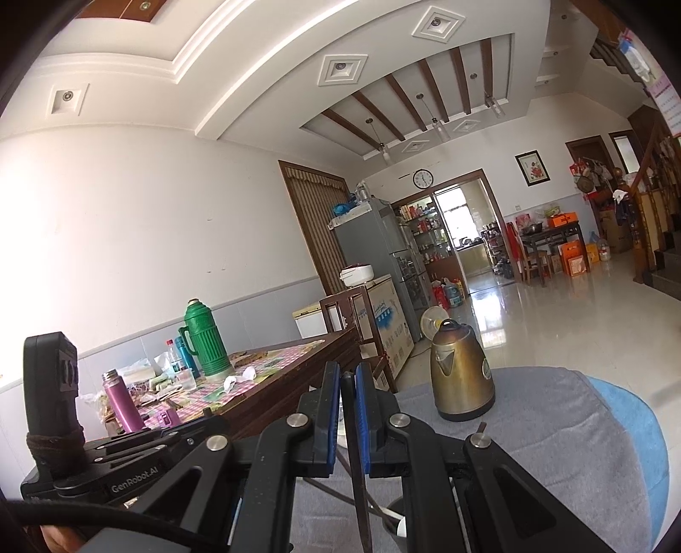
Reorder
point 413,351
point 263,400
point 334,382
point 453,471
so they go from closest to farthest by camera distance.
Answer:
point 453,471 → point 334,382 → point 263,400 → point 413,351

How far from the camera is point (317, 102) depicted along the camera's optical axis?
2020mm

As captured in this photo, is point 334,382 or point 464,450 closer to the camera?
point 464,450

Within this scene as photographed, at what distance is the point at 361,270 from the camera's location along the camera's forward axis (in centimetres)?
250.4

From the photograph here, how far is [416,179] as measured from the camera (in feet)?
13.94

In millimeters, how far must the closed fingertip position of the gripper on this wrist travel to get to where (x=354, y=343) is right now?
975

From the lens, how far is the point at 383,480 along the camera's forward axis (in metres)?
0.44

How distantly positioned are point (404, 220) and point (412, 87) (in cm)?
240.4

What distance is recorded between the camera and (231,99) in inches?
59.63

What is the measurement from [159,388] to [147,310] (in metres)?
0.52

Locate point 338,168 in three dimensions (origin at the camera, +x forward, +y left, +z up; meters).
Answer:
(3.875, 0.096, 2.136)

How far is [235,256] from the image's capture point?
193.5 centimetres

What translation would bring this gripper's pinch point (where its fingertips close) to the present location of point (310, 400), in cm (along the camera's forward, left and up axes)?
(-3.6, 1.4, -0.1)

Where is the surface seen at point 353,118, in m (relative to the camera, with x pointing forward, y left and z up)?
(2.639, -0.104, 2.219)

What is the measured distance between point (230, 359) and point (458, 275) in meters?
4.04

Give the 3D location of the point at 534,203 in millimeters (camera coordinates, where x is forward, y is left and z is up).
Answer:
(3336, -3191, 1622)

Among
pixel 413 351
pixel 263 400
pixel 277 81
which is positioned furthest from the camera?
pixel 413 351

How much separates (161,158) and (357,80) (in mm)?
1829

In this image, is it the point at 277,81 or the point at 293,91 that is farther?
the point at 293,91

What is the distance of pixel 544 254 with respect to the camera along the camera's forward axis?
3.21m

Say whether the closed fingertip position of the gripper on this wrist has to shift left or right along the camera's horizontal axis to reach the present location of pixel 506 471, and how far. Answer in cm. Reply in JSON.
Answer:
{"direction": "right", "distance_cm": 4.4}

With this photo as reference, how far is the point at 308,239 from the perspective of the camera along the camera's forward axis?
2.82 m

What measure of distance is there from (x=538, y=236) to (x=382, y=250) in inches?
95.96

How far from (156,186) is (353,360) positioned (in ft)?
5.92

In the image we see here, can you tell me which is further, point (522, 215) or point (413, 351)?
point (522, 215)

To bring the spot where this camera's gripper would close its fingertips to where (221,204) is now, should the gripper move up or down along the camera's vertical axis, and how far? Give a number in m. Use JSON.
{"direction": "up", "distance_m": 0.838}

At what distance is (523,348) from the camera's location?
178.5 cm
